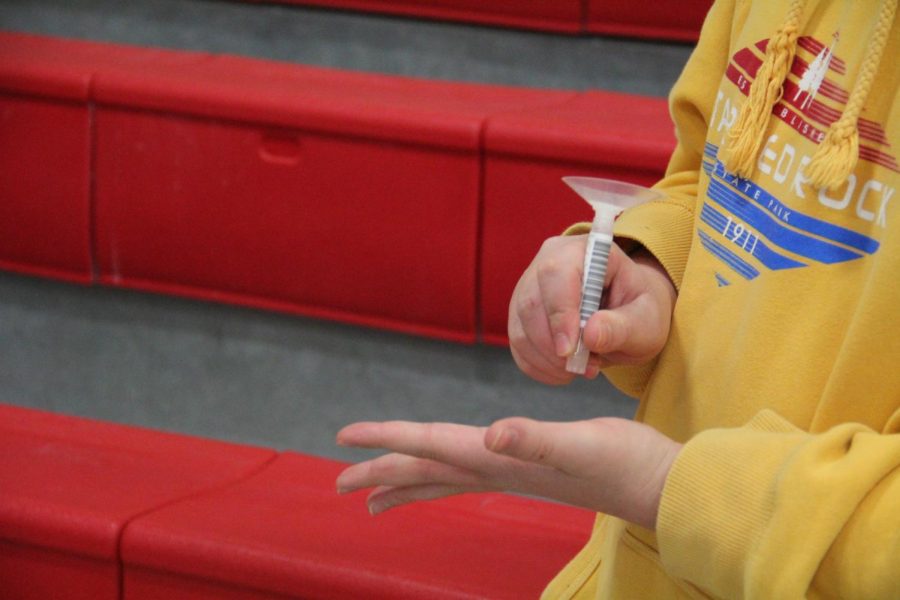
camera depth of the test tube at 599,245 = 101.0 cm
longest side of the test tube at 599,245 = 10.0 cm
